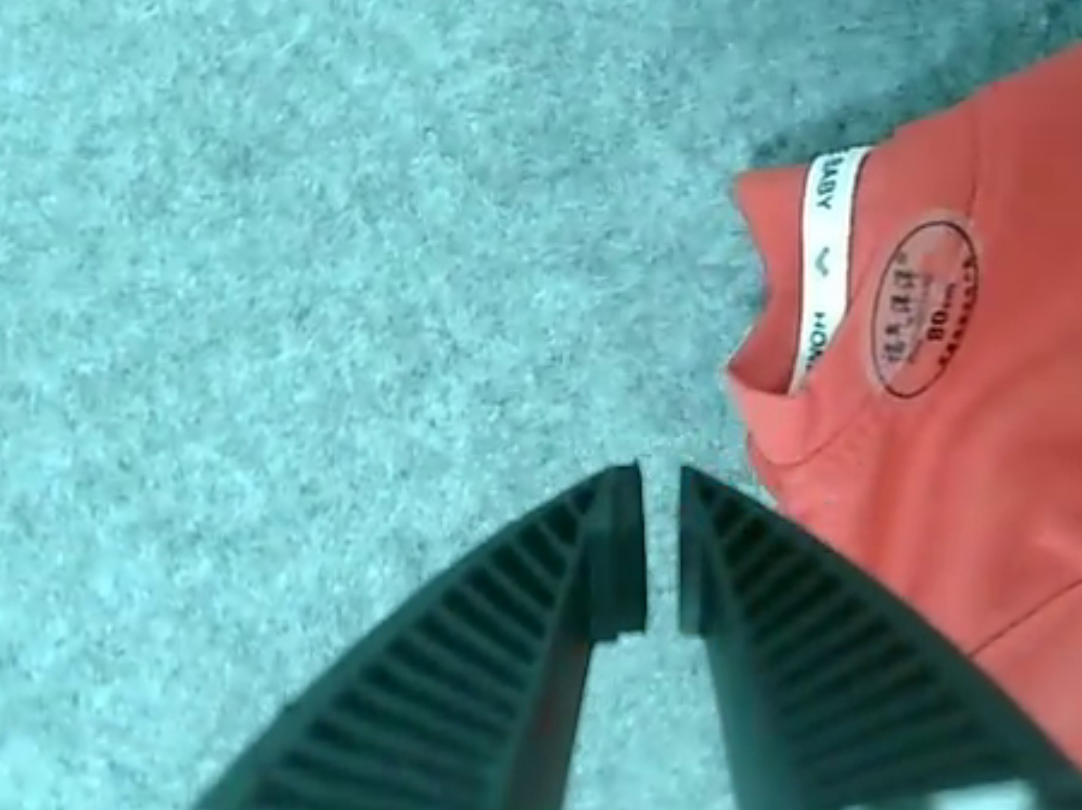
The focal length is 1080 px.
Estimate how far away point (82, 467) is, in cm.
26.2
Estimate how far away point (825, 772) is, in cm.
8.5
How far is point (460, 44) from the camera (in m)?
0.230
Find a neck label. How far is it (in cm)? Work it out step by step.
Location: (823, 272)
Opposite edges: (805, 380), (840, 152)
Apparent size = √((840 - 805)² + (380 - 152)²) = 231 px
Physical size ≈ 4.6 cm
Depth = focal length × physical size / apparent size = 1080 × 4.6 / 231 = 21.5 cm
